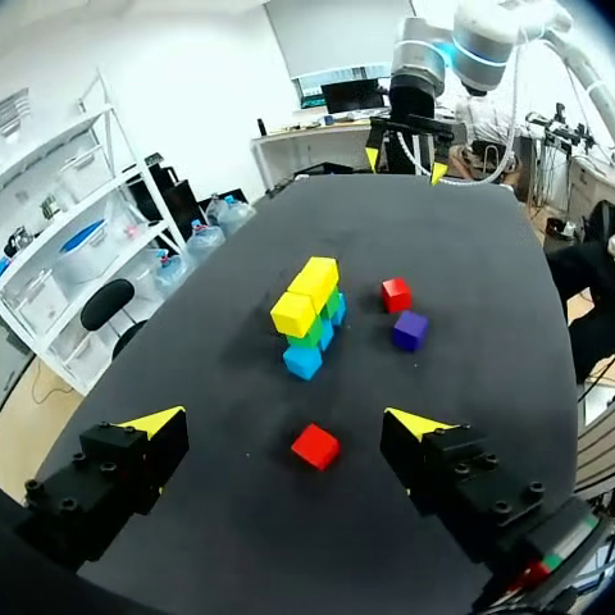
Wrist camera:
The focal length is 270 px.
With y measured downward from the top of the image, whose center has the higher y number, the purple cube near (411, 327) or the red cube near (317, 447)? The red cube
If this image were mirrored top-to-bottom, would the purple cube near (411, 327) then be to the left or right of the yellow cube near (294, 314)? Right
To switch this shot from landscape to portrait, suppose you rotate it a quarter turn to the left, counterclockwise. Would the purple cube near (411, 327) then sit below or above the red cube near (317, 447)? Above
